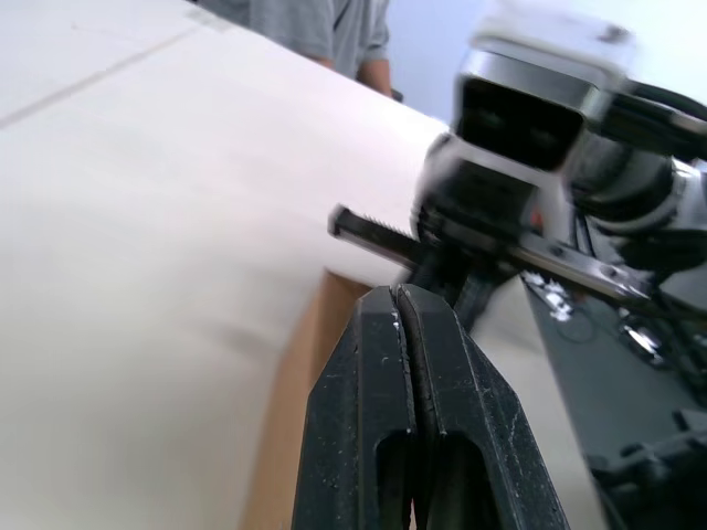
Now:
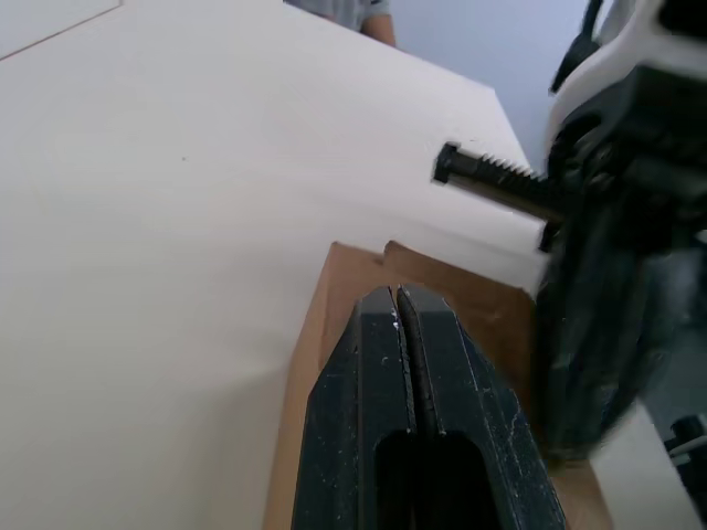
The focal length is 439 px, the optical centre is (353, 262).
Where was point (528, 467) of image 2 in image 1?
on the gripper
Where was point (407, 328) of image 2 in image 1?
on the gripper
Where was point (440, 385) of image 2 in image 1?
on the gripper
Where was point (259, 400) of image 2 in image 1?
[252, 388]
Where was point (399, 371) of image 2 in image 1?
on the gripper
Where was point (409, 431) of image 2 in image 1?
on the gripper
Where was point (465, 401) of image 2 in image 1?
on the gripper
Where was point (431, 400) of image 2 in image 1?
on the gripper
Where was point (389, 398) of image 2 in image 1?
on the gripper
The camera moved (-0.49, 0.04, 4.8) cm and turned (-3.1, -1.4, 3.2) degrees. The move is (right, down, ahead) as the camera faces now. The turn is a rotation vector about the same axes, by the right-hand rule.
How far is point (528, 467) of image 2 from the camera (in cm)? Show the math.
Match in image 1: it moves with the camera, so can't triangulate
Depth ≈ 5.5 cm
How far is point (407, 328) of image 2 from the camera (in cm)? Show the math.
Match in image 1: it moves with the camera, so can't triangulate
Depth ≈ 7.6 cm
